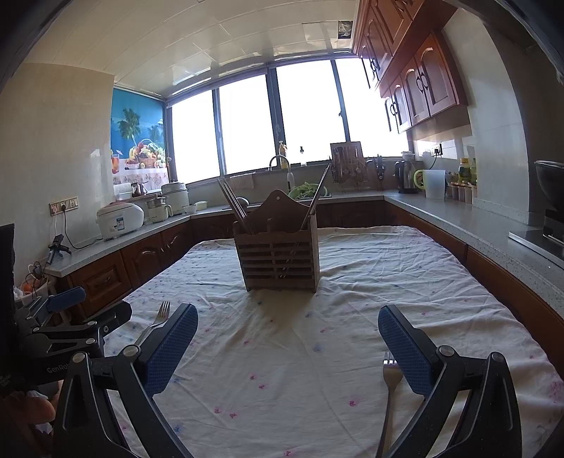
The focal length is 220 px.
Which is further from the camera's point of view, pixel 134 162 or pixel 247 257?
pixel 134 162

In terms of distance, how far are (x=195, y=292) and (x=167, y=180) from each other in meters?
2.287

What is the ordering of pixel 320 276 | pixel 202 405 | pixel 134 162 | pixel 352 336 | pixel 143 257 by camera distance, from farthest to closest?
pixel 134 162
pixel 143 257
pixel 320 276
pixel 352 336
pixel 202 405

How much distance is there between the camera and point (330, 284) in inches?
15.90

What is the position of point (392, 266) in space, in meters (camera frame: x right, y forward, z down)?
(0.231, 0.432, 0.053)

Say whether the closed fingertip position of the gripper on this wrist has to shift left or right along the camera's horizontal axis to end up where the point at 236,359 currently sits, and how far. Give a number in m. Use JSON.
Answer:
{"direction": "left", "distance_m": 0.064}

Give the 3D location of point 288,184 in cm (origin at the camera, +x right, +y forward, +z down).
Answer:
(2.0, 180.0, -48.3)

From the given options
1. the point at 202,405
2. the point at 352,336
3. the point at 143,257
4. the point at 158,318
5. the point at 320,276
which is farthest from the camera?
the point at 143,257

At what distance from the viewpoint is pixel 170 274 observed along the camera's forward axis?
55.1cm

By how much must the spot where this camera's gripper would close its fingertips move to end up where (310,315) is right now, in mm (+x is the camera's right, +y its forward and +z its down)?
(36, 190, 77)

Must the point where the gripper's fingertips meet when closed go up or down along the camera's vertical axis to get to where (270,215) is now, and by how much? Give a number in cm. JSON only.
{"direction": "up", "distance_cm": 8.8}

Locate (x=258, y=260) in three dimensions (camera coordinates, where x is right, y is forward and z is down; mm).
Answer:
(-53, 402, 36)

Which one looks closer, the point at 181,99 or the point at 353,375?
the point at 353,375

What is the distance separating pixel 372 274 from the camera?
0.413m

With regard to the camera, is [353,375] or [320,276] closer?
[353,375]

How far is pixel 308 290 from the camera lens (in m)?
0.395

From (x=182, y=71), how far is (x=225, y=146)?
1.032m

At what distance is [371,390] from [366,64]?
2.217 meters

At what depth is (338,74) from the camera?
168.6 centimetres

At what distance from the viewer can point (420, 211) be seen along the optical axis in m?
0.713

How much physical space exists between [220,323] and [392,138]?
7.064ft

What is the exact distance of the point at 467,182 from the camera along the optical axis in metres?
0.858

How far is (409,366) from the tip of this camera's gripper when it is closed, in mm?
81

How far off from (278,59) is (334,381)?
255.7 centimetres

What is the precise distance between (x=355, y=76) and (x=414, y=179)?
1.517 meters

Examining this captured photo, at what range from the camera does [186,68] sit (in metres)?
1.486

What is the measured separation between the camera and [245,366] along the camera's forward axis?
0.752 ft
